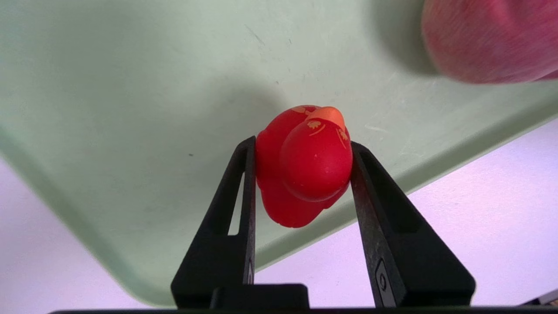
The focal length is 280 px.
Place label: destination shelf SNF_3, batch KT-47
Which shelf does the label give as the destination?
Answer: Shelf SNF_3
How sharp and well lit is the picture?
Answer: It is a bit soft and grainy, with bright light on the surface around the edges.
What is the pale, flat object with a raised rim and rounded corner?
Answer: It looks like a shallow tray.
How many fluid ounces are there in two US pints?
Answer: 32 fluid ounces
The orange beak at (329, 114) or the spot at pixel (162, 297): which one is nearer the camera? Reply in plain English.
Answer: Depth-wise, of the orange beak at (329, 114) and the spot at pixel (162, 297), the nearer is the orange beak at (329, 114).
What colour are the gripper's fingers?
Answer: Black
